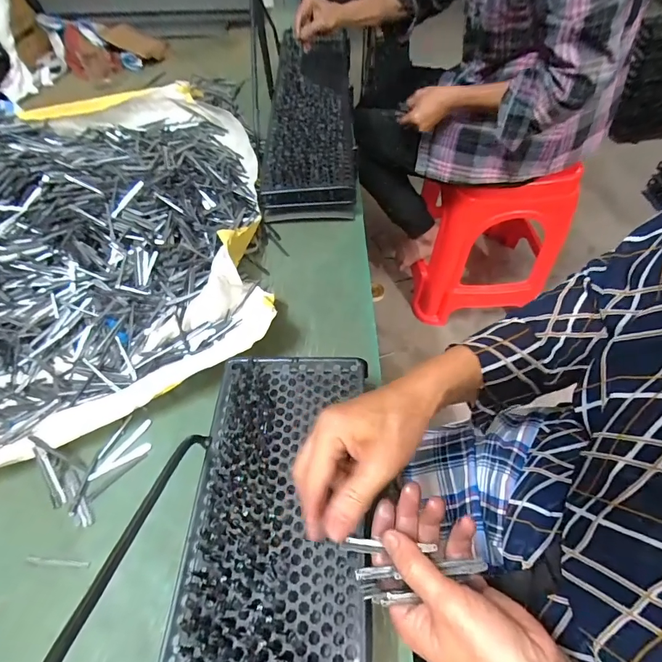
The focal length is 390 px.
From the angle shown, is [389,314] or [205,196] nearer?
[205,196]

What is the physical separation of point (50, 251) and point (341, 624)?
1.936 feet

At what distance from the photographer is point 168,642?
0.914ft

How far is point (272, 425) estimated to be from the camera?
0.370 metres

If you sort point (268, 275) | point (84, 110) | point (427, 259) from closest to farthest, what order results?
1. point (268, 275)
2. point (84, 110)
3. point (427, 259)

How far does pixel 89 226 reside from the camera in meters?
0.572

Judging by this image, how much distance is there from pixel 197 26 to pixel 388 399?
1.293m

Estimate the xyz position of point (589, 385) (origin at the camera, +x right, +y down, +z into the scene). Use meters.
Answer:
(0.214, 0.045, 0.325)

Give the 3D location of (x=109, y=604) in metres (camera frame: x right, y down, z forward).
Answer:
(-0.198, 0.245, 0.351)

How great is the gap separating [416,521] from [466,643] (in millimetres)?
77

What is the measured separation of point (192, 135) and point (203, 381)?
1.899ft

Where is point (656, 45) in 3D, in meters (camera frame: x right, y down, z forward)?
(1.454, -1.275, 1.750)

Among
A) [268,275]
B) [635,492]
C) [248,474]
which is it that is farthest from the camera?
[268,275]

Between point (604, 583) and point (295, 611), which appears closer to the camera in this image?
point (604, 583)

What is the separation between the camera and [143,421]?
0.447 metres

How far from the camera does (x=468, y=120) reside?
0.786 m

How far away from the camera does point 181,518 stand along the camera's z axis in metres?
0.395

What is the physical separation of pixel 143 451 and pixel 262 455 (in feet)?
0.522

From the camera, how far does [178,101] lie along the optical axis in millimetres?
828

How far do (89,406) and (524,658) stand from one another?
1.463ft

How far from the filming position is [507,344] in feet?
1.058

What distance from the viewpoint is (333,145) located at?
0.617m

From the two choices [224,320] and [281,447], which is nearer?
[281,447]
